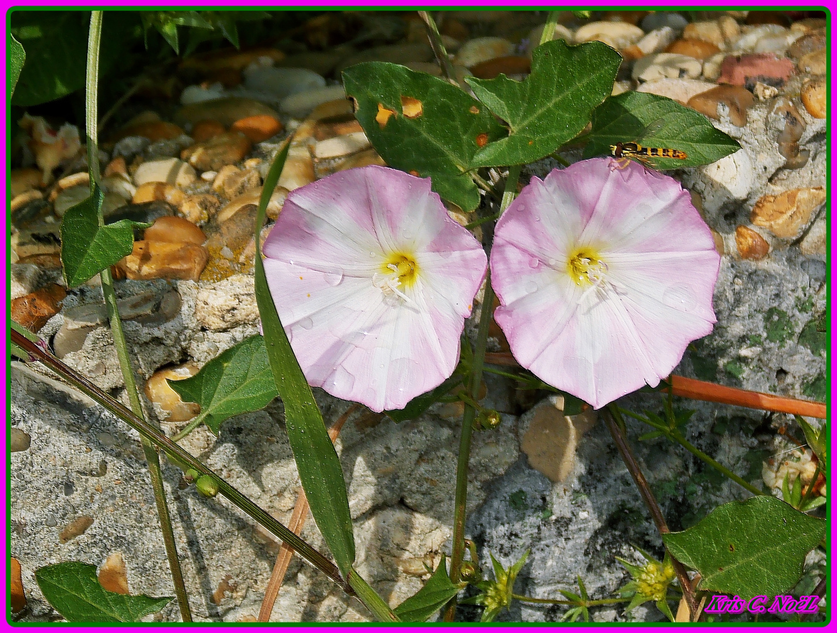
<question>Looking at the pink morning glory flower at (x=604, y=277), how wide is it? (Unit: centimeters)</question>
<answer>3.4</answer>
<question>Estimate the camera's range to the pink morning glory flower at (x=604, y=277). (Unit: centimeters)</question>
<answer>14.8</answer>
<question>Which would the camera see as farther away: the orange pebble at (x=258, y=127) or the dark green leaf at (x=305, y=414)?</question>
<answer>orange pebble</answer>
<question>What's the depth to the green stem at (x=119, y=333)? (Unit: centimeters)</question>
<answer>15.3</answer>
